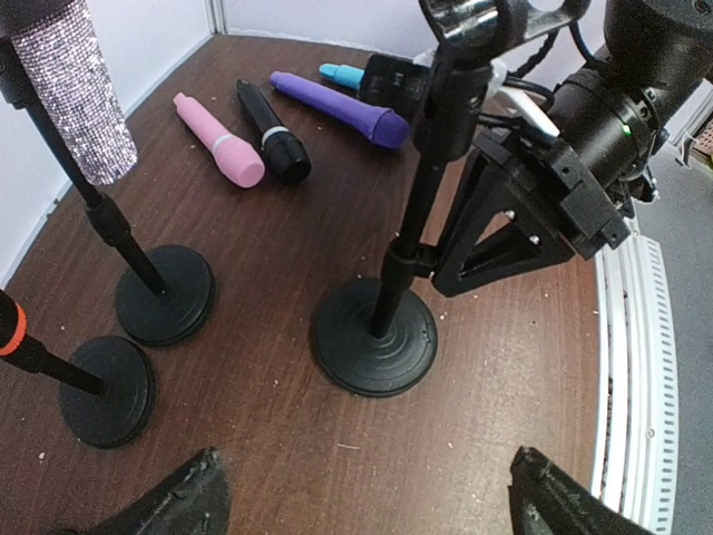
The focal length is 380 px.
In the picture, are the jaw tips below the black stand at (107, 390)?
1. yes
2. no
1
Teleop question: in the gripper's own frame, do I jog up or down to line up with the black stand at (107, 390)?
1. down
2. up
1
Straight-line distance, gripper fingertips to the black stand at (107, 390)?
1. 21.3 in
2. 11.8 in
2
